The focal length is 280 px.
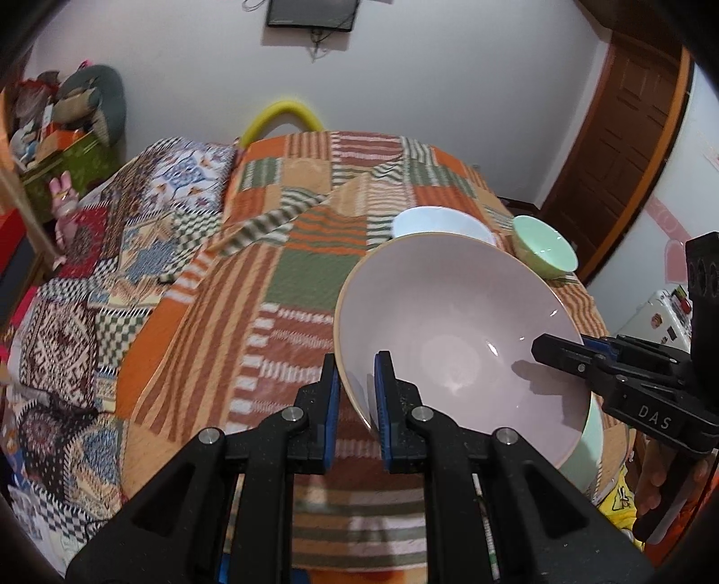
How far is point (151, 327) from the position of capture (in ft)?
0.951

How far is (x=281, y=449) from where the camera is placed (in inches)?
2.45

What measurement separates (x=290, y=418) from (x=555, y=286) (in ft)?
1.566

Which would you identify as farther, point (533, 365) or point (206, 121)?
point (206, 121)

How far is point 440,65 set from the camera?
1095mm

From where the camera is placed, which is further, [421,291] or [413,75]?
[413,75]

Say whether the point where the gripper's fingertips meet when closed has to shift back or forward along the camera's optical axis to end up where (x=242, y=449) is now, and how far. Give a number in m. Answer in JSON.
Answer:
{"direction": "back", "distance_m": 0.065}

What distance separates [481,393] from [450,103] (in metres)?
1.692

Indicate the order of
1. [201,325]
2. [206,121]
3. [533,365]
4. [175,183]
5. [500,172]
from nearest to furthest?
[533,365], [201,325], [175,183], [206,121], [500,172]

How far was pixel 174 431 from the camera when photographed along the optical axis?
19.9 centimetres

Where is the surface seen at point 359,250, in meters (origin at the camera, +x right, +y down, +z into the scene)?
(-0.002, -0.057, 0.392)

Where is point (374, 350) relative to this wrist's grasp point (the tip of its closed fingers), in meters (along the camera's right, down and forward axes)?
(0.008, -0.004, 0.011)

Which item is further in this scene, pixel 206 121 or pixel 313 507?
pixel 206 121

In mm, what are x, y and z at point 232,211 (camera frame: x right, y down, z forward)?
(-257, -159, 497)

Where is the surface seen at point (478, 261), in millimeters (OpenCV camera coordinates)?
(79, -20, 173)

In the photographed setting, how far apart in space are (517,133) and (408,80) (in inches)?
36.95

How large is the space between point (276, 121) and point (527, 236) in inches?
50.64

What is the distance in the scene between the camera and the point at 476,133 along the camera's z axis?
4.865 feet

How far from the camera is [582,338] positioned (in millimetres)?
142

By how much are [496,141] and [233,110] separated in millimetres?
1663

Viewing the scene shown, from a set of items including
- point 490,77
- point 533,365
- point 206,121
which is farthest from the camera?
point 490,77

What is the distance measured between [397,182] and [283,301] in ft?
1.409

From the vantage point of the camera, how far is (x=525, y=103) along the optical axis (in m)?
1.317

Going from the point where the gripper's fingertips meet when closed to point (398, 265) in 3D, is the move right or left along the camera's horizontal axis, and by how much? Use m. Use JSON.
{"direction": "right", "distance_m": 0.022}

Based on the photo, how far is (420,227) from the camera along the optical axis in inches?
15.93

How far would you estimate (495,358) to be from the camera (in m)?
0.169

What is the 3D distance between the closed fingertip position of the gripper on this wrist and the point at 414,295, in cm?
5.8
